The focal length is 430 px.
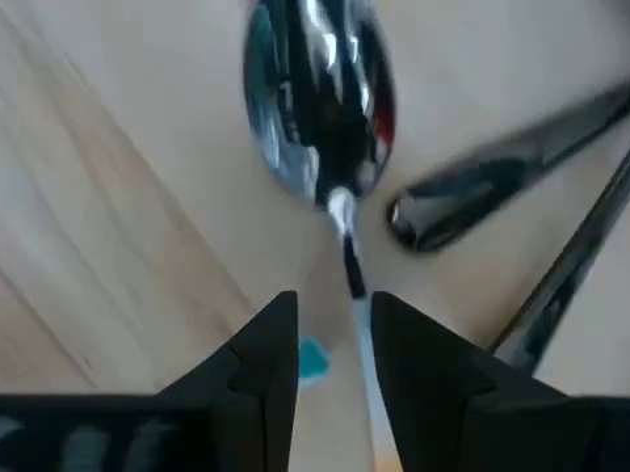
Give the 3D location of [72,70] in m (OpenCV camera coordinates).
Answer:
(-0.064, -0.044, 0.109)

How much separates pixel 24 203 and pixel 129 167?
33 mm

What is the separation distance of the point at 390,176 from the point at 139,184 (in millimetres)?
68

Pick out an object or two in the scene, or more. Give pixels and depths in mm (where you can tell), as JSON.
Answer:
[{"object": "dark-handled spoon", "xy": [502, 197], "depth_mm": 114}, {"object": "handle", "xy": [368, 358]}, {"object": "shiny bowl", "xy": [315, 112], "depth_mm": 101}]

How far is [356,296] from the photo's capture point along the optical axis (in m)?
0.119

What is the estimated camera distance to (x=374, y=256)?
117 millimetres

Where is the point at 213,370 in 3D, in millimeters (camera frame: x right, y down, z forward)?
(-16, 21, 65)

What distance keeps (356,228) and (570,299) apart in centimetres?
6.1

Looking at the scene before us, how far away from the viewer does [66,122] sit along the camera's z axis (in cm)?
11.1

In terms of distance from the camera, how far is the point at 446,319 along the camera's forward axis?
12.0 centimetres

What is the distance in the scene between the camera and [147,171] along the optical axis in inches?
4.44

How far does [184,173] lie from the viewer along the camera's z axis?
0.113 metres

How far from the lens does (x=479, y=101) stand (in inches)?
4.34

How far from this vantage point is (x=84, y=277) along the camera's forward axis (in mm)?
118
